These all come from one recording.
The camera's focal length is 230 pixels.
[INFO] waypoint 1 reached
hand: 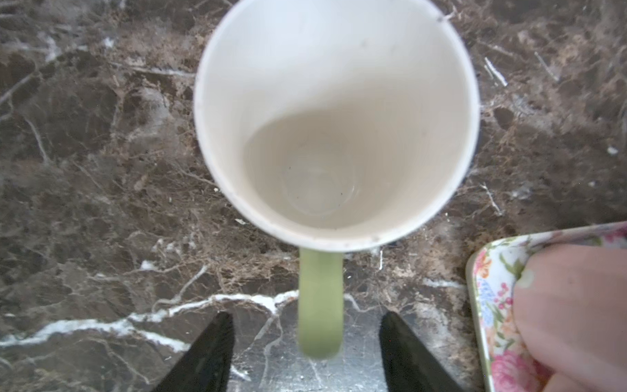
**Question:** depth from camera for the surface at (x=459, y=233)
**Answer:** That's 17.0 cm.

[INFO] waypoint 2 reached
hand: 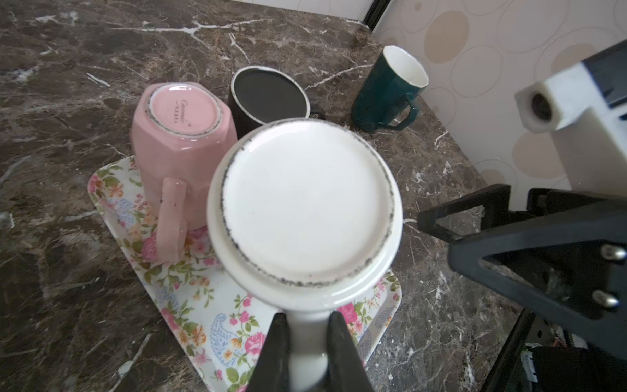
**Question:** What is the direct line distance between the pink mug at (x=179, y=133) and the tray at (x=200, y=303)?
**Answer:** Straight line: 14.3 cm.

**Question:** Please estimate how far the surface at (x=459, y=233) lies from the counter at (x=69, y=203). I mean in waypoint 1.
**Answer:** The distance is about 28.1 cm.

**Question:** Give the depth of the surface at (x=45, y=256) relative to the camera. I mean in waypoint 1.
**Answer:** It's about 15.5 cm away.

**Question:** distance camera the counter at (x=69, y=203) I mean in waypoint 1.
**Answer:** 15.9 cm.

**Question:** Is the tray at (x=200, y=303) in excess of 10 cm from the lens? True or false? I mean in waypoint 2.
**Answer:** True

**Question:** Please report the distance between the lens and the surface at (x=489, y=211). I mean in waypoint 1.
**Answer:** Estimated at 17.3 cm.

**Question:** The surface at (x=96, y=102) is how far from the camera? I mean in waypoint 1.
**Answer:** 16.9 cm, roughly.

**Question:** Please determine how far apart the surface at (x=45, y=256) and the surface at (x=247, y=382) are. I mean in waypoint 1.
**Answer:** I get 16.3 cm.

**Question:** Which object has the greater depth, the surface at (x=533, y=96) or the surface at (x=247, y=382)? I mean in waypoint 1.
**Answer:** The surface at (x=533, y=96) sits farther back.

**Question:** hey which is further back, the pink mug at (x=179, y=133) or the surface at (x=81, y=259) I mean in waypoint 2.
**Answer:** The more distant is the surface at (x=81, y=259).

